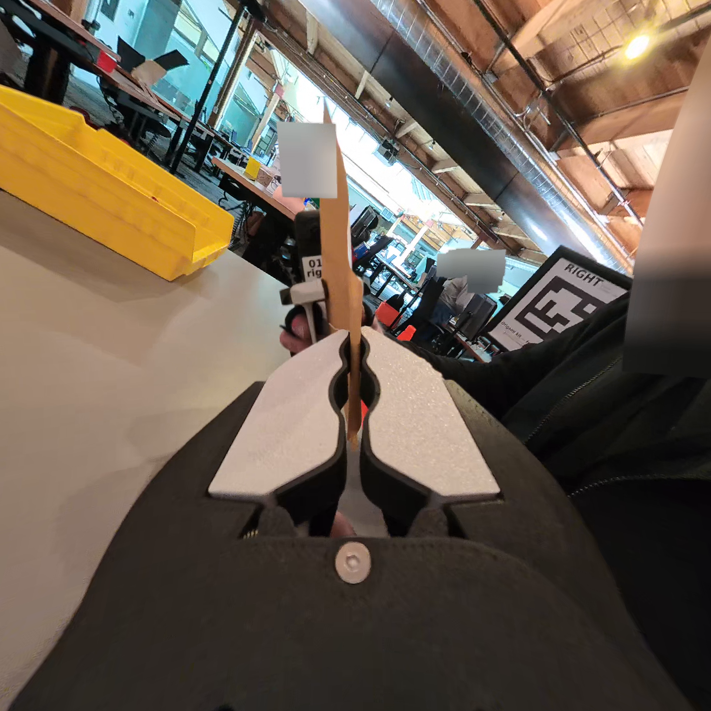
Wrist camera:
**Question:** Find the distance between the grey table seen at (96, 365) and the camera.
(A) 501 millimeters
(B) 81 millimeters
(C) 273 millimeters
(D) 148 millimeters
**Answer:** C

**Question:** How far does the camera sit from the yellow bin seen at (115, 192)?
(A) 394 millimeters
(B) 200 millimeters
**Answer:** A

**Question:** Please report how much more distance separates the camera from the spot at pixel (612, 167) than from the spot at pixel (13, 656).
(A) 3524 millimeters
(B) 2239 millimeters
(C) 5546 millimeters
(D) 1423 millimeters
**Answer:** A

